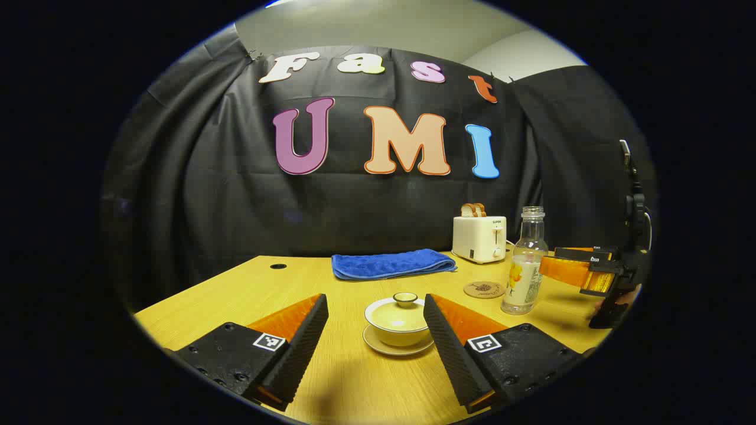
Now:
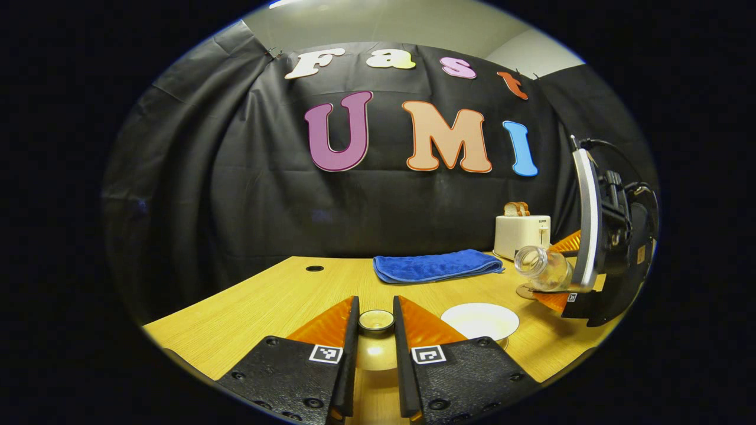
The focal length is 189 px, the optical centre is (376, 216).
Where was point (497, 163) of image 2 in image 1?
[456, 166]
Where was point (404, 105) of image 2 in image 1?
[366, 110]
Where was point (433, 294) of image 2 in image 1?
[382, 290]
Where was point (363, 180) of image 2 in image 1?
[324, 183]
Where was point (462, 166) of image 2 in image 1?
[420, 169]
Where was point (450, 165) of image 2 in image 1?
[407, 168]
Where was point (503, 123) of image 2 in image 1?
[466, 126]
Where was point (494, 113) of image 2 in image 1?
[458, 116]
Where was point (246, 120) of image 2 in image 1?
[219, 123]
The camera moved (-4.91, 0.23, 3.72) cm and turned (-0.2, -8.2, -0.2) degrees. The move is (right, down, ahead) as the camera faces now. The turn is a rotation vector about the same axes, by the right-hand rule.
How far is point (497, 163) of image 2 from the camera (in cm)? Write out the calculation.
Match in image 1: (456, 166)
Lens distortion: too large to triangulate
Depth by eye ≈ 59.3 cm
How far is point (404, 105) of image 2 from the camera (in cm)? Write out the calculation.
Match in image 1: (366, 110)
Lens distortion: too large to triangulate
Depth by eye ≈ 59.8 cm
